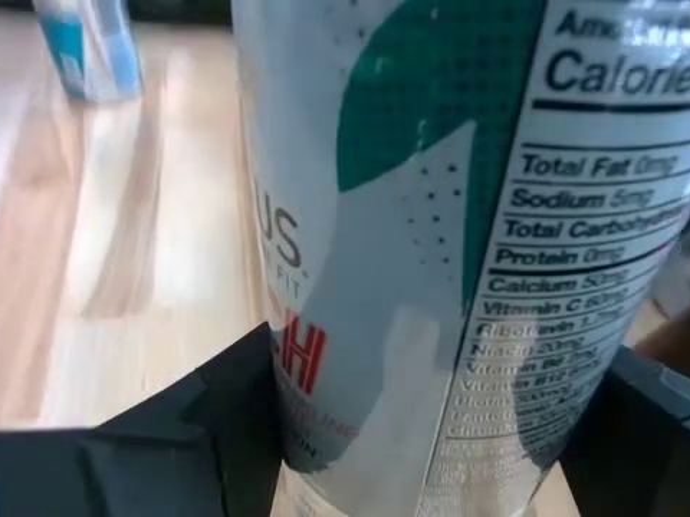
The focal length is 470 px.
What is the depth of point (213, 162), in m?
0.32
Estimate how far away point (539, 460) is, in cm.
7.3
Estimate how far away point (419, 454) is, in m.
0.07
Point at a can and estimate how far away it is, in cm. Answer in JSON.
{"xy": [489, 137], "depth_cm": 4.3}
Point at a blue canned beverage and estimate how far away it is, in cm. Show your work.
Location: (84, 23)
Edges: (52, 56), (132, 37)
Size in pixels = sqrt((132 - 52)^2 + (56 - 37)^2) = 82 px
Physical size: about 5.0 cm
Distance = focal length * physical size / size in pixels = 470 * 5.0 / 82 = 28.7 cm
